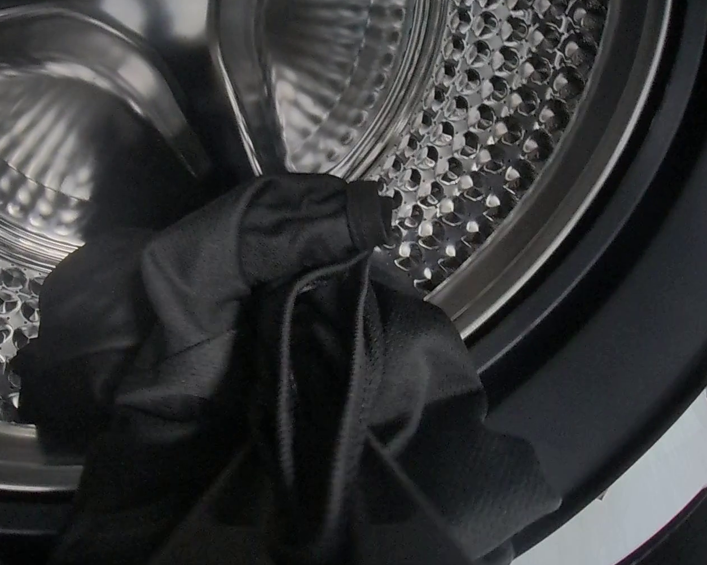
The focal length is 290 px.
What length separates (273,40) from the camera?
17.0 centimetres

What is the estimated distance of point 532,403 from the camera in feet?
0.320

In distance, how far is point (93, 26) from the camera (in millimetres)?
97

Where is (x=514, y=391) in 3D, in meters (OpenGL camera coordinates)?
(0.061, -0.041, -0.102)

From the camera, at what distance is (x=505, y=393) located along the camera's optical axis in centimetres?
10.3

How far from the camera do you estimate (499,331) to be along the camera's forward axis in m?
0.110

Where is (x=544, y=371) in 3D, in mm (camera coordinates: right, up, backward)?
(72, -34, -100)

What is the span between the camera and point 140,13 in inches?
4.32

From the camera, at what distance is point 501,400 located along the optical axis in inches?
4.06

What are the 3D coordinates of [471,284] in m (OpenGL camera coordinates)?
(0.052, -0.001, -0.128)

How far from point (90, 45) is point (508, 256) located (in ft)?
0.896

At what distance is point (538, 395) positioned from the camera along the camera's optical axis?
9.7 centimetres

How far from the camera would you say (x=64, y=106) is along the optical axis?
0.125 metres
